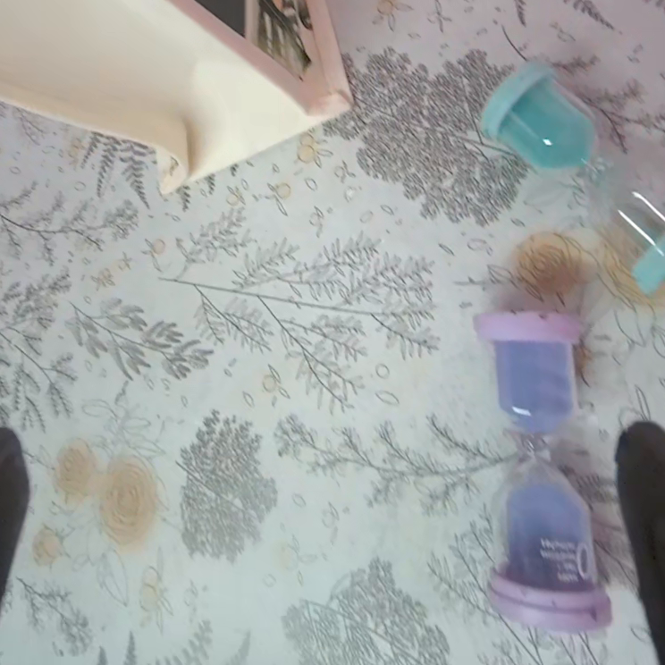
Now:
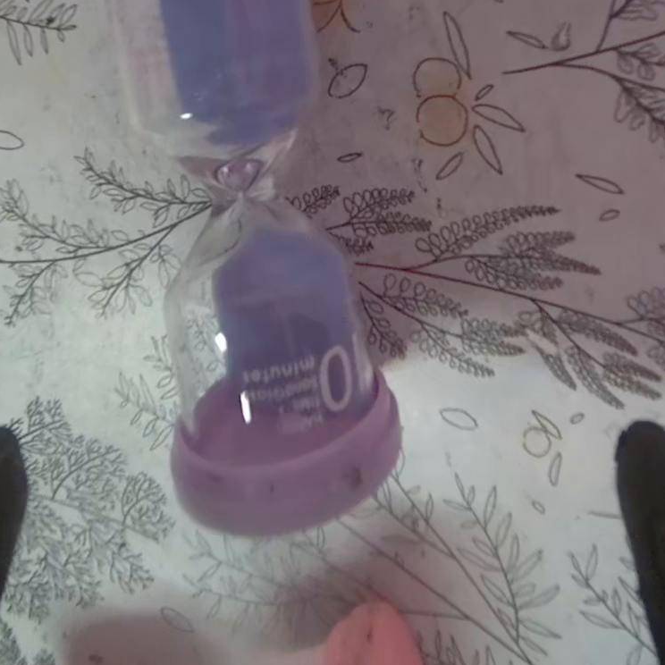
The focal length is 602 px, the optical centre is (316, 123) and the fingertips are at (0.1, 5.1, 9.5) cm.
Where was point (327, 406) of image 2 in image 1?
[579, 573]
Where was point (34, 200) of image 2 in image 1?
[398, 435]
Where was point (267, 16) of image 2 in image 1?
[558, 376]
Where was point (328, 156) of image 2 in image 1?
[570, 449]
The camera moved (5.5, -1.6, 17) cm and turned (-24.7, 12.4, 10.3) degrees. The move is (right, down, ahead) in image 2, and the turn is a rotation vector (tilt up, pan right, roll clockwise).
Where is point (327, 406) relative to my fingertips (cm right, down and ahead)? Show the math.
In image 1: (579, 573)
Lens distortion: small, but non-square pixels can throw off triangulation
Depth ~ 10.2 cm
Right of the camera ~ 0.2 cm
Down from the camera ~ 4.5 cm
Offset = (right, down, depth) - fingertips = (0.2, 4.5, 10.2) - (0.1, 5.1, 9.5) = (0.1, -0.6, 0.7) cm
Between the fingers? maybe
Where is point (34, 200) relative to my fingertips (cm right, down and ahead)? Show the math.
In image 1: (398, 435)
Lens distortion: small
With the camera's turn undone = (398, 435) rotated by (24.7, -12.4, -10.3) degrees = (290, 144)
Disparity in x = 290 - 34 = 256 px
Pixels from centre = 290 - 316 = -26 px
Depth = (focal length * move right - pixels from centre * move ahead) / disparity = (602 * 5.5 - (-26) * 17) / 256 = (3311 - (-442)) / 256 = 3753 / 256 = 14.7 cm
Right of the camera ~ -6.8 cm
Down from the camera ~ 1.7 cm
Offset = (right, down, depth) - fingertips = (-6.8, 1.7, 14.7) - (0.1, 5.1, 9.5) = (-6.9, -3.4, 5.2) cm
Between the fingers? no
